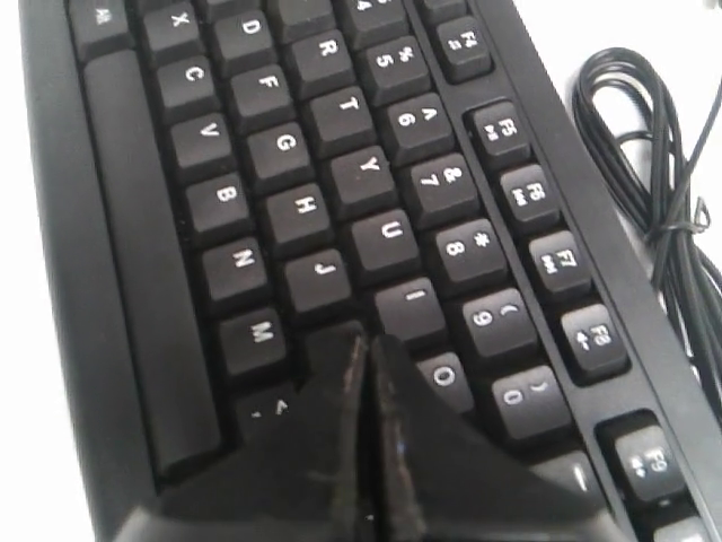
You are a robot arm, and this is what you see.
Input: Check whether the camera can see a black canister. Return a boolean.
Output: False
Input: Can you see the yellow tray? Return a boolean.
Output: False
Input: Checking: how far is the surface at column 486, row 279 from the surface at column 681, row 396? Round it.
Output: They're about 5 cm apart.
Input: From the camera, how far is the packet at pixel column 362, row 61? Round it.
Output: I don't see a packet.
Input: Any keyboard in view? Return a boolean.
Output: True
